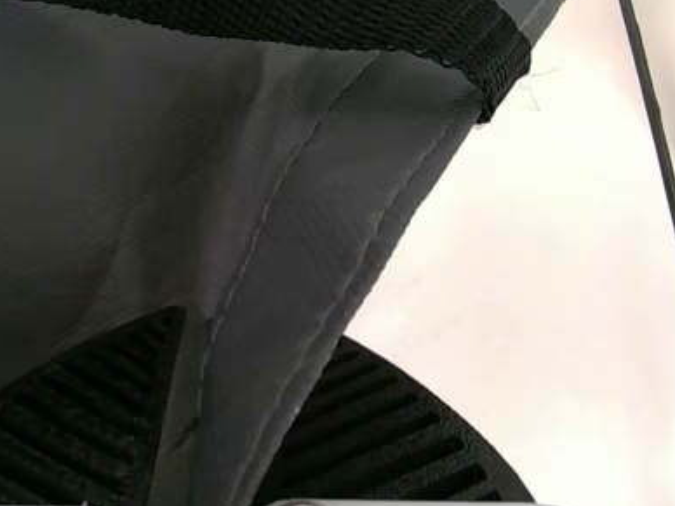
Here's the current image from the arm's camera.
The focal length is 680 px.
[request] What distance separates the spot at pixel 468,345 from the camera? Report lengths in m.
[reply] 0.412 m
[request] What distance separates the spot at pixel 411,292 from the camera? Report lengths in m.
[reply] 0.392 m
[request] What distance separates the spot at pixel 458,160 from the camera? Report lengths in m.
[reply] 0.429 m
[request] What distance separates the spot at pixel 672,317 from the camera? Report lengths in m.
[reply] 0.536 m
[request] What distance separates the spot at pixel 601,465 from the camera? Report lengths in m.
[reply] 0.465 m
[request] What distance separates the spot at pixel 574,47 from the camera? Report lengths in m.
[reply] 0.514 m
